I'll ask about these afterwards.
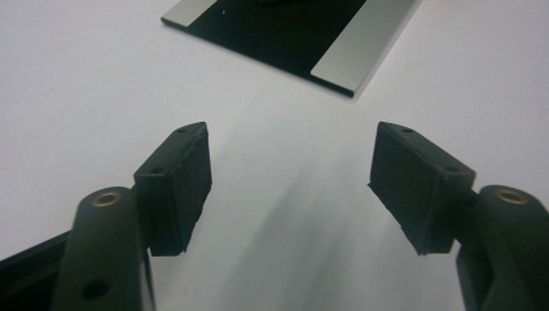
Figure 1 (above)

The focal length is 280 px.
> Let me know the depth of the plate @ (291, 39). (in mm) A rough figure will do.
Approx. 194mm
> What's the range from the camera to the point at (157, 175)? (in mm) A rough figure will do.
Approx. 71mm
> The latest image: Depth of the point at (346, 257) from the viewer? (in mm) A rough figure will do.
Approx. 120mm
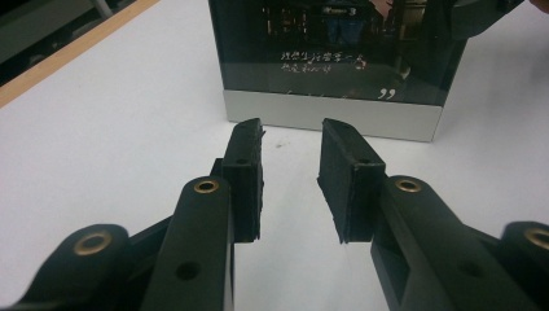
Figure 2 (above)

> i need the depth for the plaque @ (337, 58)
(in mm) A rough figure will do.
Approx. 182mm
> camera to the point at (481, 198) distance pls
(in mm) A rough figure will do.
Approx. 173mm
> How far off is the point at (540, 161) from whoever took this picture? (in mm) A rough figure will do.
Approx. 184mm
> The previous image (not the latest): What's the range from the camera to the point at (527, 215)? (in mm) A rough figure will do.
Approx. 63mm
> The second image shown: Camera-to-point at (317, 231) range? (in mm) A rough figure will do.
Approx. 174mm
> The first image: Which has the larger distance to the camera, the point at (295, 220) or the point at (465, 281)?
The point at (295, 220)
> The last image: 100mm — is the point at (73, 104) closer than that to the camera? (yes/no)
No
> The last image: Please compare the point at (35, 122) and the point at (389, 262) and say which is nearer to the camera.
The point at (389, 262)
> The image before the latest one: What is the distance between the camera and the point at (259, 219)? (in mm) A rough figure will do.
Approx. 133mm
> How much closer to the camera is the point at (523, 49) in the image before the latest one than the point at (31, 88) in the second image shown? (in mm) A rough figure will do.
143mm
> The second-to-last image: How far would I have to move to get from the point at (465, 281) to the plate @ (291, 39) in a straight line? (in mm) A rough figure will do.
Approx. 172mm
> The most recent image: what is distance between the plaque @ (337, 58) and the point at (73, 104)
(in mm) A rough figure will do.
Approx. 269mm
